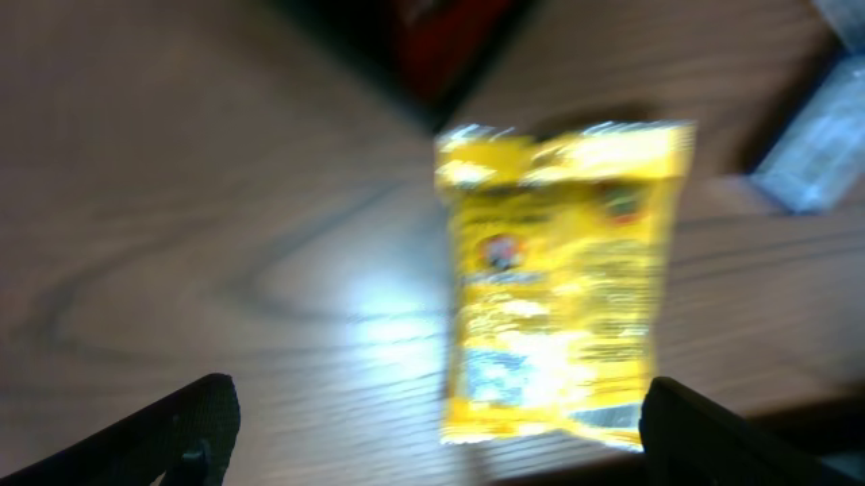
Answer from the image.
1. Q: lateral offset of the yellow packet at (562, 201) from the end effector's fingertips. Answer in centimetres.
Roughly 6.1 centimetres to the right for the yellow packet at (562, 201).
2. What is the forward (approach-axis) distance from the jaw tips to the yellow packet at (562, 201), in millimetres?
About 127 millimetres, forward only.
